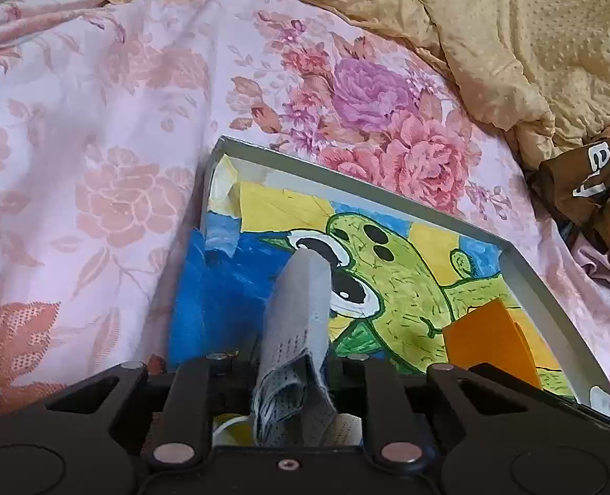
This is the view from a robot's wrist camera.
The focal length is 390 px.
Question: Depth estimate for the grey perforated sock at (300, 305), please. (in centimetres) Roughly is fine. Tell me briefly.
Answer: That's 12 centimetres.

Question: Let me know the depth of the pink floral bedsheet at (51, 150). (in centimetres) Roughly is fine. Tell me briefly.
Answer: Around 15 centimetres.

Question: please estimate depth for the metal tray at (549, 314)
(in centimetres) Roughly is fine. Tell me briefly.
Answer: Maybe 35 centimetres.

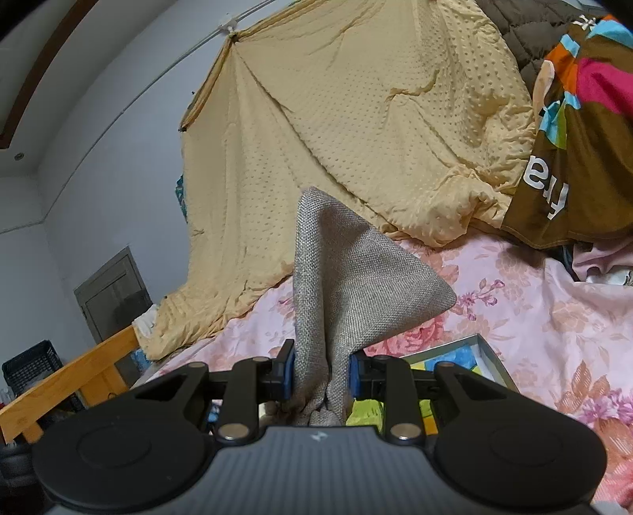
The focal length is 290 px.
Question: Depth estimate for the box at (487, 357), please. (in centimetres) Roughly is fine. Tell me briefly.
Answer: That's 30 centimetres.

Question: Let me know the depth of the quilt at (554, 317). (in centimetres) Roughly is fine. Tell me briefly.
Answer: Around 29 centimetres.

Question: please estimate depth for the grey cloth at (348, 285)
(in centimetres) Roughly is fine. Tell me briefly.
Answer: Maybe 13 centimetres.

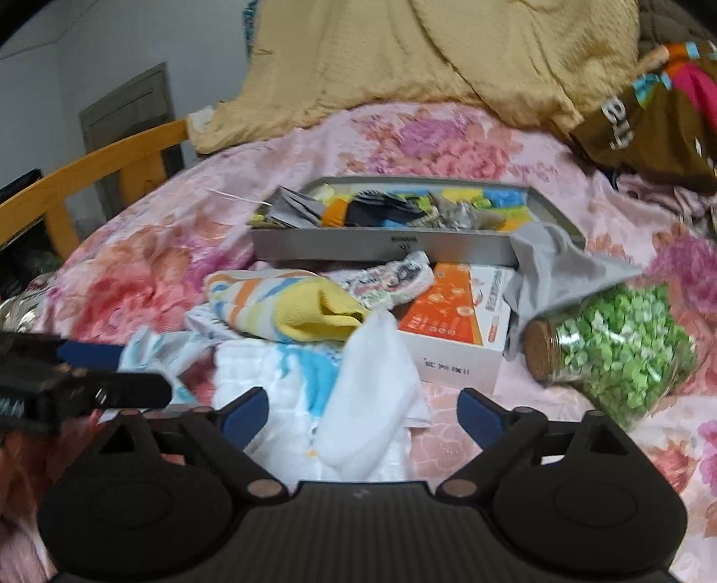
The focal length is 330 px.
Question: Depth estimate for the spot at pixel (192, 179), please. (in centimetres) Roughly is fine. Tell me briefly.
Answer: That's 40 centimetres.

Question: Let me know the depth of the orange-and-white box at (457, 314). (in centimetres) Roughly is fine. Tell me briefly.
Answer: Around 24 centimetres.

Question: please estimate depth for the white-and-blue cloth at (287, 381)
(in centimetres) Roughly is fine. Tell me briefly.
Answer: Maybe 19 centimetres.

